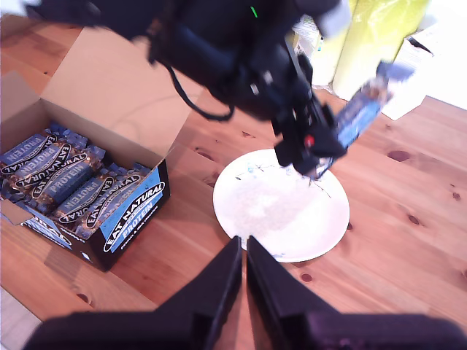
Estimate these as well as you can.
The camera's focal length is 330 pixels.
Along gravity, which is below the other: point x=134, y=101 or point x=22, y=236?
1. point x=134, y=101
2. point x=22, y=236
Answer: 2.
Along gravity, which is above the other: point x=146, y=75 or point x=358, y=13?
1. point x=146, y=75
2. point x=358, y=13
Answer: 2.
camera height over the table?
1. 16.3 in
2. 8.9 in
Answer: 1.
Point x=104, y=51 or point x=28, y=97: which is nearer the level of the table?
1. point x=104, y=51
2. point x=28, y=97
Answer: 2.
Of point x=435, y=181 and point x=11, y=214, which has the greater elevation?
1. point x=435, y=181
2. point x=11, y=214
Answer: 2.
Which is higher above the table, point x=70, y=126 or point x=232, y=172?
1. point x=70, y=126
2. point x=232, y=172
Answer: 1.
